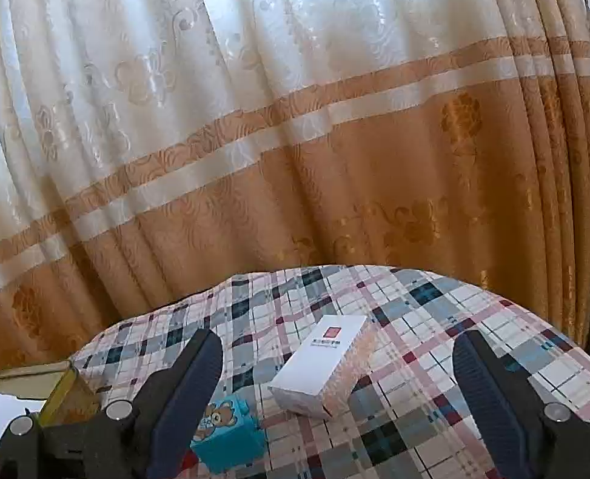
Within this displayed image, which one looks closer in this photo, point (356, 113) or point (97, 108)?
point (97, 108)

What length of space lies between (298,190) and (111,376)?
33.3 cm

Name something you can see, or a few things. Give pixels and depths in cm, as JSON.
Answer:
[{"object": "white box", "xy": [323, 367], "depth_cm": 22.8}, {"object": "teal cube", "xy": [229, 436], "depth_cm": 19.7}]

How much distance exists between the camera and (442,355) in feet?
0.719

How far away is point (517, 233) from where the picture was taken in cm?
56.4

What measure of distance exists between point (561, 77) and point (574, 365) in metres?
0.539

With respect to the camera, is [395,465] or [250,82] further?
[250,82]

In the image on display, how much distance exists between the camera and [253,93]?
466mm

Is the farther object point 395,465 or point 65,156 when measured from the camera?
point 65,156

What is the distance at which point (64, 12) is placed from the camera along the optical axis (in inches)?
14.29

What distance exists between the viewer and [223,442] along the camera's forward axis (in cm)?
19.7

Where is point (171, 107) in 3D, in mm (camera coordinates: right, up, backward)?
(-159, 164, -432)

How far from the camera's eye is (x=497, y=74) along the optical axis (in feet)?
1.490

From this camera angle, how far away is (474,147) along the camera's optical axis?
57.6 cm

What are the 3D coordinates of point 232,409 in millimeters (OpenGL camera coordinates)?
(-41, -105, -212)

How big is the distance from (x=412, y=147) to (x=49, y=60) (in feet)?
1.803

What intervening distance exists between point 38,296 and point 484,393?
25.64 inches

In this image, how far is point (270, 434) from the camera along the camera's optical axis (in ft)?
0.722
